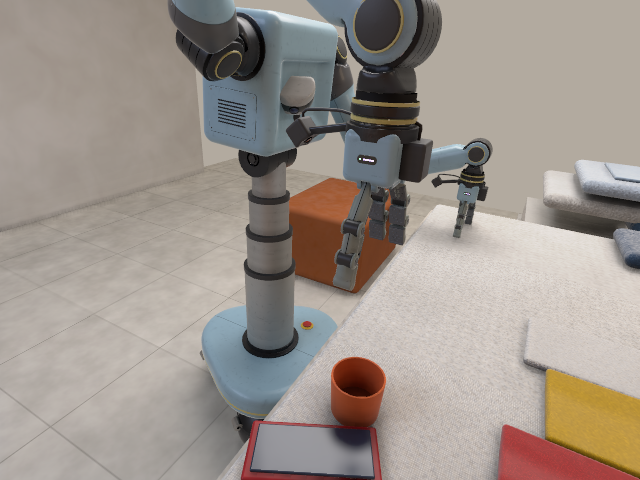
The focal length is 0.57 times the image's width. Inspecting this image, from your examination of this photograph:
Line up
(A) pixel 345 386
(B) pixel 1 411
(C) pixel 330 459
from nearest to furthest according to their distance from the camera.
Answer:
(C) pixel 330 459
(A) pixel 345 386
(B) pixel 1 411

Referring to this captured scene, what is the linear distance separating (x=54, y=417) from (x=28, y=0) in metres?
2.560

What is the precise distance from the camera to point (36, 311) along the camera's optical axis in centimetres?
180.2

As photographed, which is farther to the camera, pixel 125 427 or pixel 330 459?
pixel 125 427

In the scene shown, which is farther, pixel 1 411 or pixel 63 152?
pixel 63 152

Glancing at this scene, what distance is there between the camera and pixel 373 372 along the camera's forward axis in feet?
1.702

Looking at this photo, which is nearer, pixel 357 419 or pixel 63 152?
pixel 357 419

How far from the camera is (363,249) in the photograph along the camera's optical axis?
194.7 centimetres

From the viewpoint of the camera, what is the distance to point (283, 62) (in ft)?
2.742

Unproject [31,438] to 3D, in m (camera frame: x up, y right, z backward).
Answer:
(-0.645, -0.937, -1.219)

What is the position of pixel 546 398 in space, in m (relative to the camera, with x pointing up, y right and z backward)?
(-0.227, 0.325, -0.538)

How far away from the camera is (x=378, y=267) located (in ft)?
7.591

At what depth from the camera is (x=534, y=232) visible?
1.120 metres

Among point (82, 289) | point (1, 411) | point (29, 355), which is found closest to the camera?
point (1, 411)

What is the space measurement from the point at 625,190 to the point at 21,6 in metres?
3.448

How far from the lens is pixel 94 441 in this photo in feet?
4.002

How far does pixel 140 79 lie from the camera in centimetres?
317.0

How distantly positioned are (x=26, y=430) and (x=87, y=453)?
0.822ft

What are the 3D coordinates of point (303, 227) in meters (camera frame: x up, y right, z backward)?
(0.068, -0.090, -2.046)

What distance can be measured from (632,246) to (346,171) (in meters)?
0.992

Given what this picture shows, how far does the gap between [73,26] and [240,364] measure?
2794 mm

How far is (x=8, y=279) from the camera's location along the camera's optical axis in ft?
6.679

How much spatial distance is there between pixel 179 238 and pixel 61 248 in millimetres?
704
